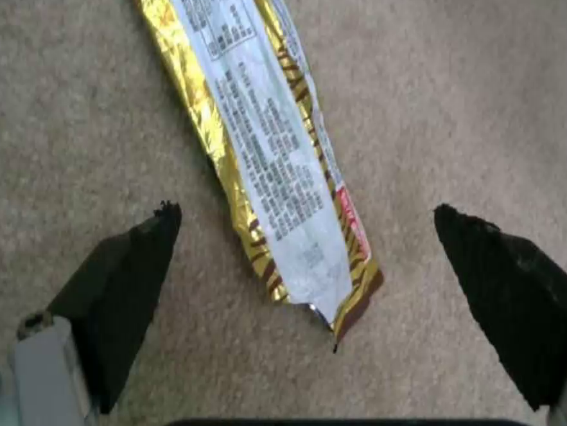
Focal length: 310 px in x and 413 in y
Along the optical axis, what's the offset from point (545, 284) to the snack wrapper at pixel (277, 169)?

About 5.1 cm.

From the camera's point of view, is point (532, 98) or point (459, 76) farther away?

It would be point (532, 98).

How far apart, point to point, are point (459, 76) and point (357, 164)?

About 11.6 cm.

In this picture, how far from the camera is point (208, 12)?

Looks like 12.7 cm.

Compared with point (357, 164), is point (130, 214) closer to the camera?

yes

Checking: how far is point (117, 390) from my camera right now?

Depth: 7.9 cm.

